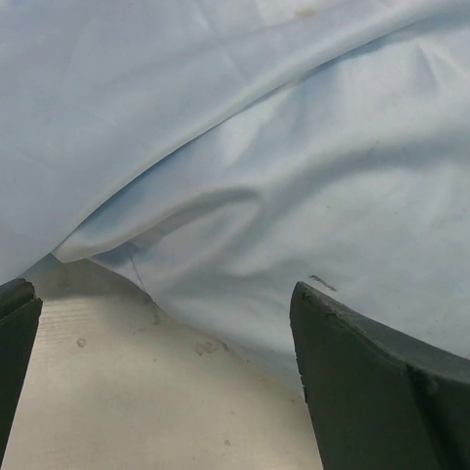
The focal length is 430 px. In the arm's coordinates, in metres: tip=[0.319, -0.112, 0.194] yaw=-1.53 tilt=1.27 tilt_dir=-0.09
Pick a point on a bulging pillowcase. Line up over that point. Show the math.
Bulging pillowcase: at (232, 147)
Spot straight below the gripper: (71, 343)
Error right in the picture ≈ 0.038 m
Error up in the picture ≈ 0.074 m
Picture right, in the arm's axes = (cos(yaw), sin(yaw)) = (cos(-1.53), sin(-1.53)) = (0.041, -0.999)
Picture up, in the arm's axes = (-sin(yaw), cos(yaw)) = (0.999, 0.041)
Move = error right × picture right + error up × picture up = 0.038 × (0.041, -0.999) + 0.074 × (0.999, 0.041) = (0.075, -0.035) m
Target = tip + move = (0.319, -0.112) + (0.075, -0.035) = (0.394, -0.147) m
Distance to move = √(0.075² + (-0.035)²) = 0.083 m
Lined up already (within 0.02 m)? 0.083 ≥ 0.02, so no
